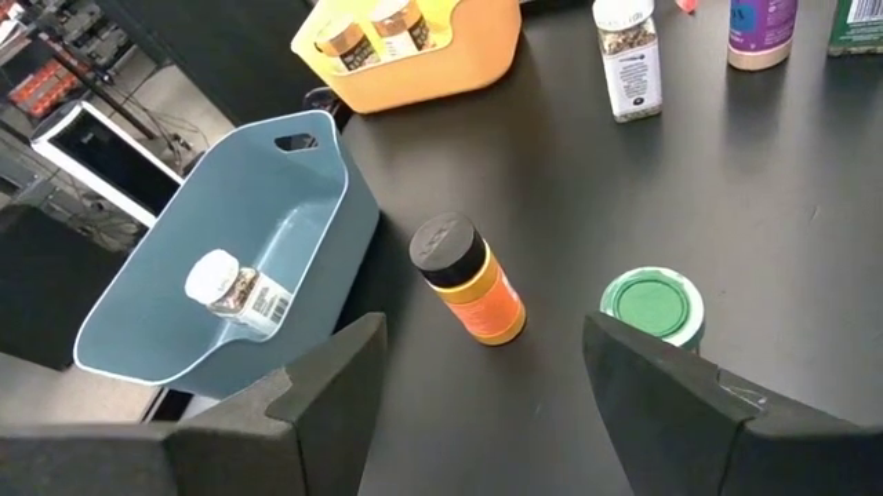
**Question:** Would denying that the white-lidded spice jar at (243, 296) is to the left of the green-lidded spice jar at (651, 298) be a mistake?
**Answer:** yes

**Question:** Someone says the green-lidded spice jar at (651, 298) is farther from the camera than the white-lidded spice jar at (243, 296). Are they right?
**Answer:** no

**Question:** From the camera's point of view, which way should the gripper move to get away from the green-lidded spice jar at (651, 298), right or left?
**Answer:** left

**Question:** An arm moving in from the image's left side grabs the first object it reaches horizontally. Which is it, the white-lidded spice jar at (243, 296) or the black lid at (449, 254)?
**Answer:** the white-lidded spice jar

